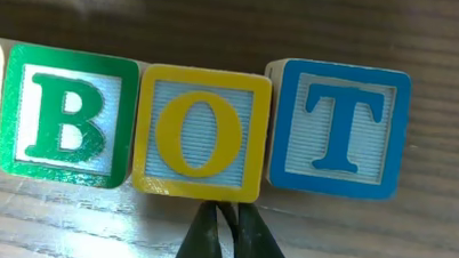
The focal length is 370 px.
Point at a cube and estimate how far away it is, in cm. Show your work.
Location: (204, 106)
Endpoints: (136, 126), (265, 141)
Span in pixels = sqrt((265 - 136)**2 + (141 - 126)**2) = 130 px
Actual span ~ 3.0 cm
Depth = focal length * actual span / span in pixels = 370 * 3.0 / 130 = 8.5 cm
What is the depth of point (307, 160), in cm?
8.5
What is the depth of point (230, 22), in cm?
11.3
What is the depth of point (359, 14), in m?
0.113
